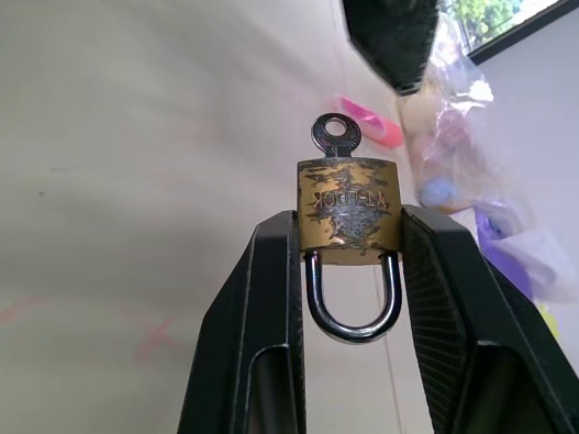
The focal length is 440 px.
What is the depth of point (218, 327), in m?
0.07
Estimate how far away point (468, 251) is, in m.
0.07
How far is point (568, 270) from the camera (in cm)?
39.5
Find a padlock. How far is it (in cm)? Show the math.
Location: (348, 208)
Opposite edges: (299, 227), (399, 227)
Span in the image = 399 - 299 = 100 px
Actual span: about 2.2 cm
Distance from the camera = focal length * actual span / span in the image = 440 * 2.2 / 100 = 9.7 cm
